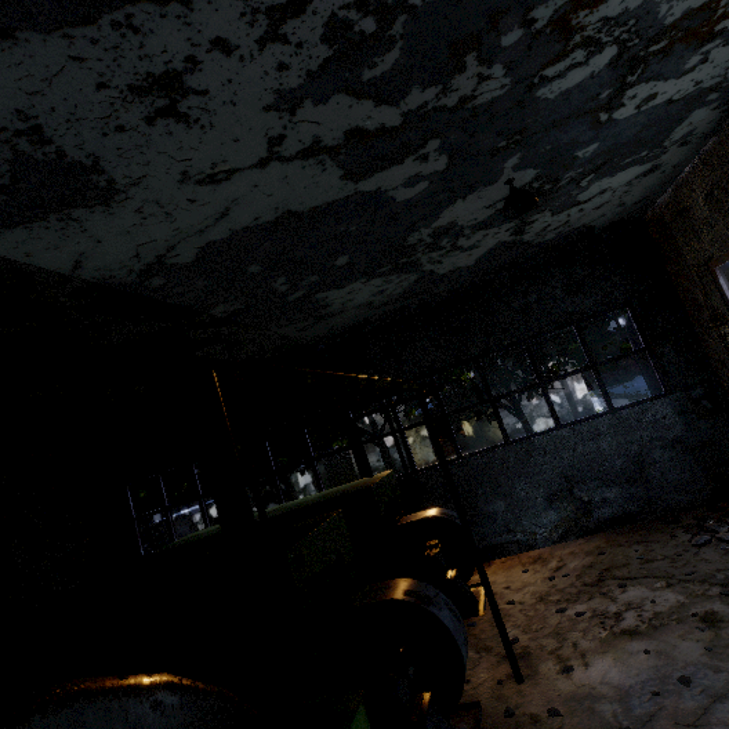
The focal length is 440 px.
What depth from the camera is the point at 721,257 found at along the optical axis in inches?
329

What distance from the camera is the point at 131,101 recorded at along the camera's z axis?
3294 mm

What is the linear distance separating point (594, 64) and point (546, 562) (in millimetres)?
9652

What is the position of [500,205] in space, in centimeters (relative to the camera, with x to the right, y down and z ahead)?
(228, -267, 725)

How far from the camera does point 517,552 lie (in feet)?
36.6

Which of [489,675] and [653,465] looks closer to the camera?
[489,675]

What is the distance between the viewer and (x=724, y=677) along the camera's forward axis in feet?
17.1

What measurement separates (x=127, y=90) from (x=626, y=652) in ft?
28.4

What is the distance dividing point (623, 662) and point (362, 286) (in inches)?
290

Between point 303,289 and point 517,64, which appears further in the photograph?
point 303,289

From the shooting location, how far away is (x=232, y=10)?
286 cm

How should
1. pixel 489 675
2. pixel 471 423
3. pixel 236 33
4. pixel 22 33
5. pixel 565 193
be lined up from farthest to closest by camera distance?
pixel 471 423 > pixel 565 193 > pixel 489 675 > pixel 236 33 > pixel 22 33

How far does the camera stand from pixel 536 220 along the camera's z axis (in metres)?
8.50

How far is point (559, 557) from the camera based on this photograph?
33.2 feet

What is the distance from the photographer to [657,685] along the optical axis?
5454 millimetres

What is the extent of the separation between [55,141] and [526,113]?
15.3 feet

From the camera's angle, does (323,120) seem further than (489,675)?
No

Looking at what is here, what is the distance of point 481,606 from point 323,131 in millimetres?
9108

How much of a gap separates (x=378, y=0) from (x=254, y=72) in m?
1.05

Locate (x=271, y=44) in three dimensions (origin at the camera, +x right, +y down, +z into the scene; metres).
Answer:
(-0.67, -2.33, 3.18)

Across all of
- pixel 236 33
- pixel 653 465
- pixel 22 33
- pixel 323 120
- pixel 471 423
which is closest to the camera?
pixel 22 33

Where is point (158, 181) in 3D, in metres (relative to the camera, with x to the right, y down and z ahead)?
(-1.95, -1.74, 4.21)

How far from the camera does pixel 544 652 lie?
689cm
